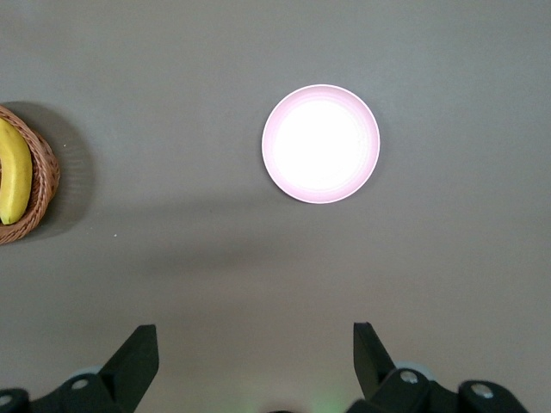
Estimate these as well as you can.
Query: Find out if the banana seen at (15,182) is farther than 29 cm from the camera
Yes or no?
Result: Yes.
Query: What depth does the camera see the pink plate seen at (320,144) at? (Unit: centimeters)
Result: 57.0 cm.
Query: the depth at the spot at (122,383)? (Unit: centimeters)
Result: 11.6 cm.
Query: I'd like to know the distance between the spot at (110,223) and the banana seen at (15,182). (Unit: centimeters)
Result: 16.2 cm.
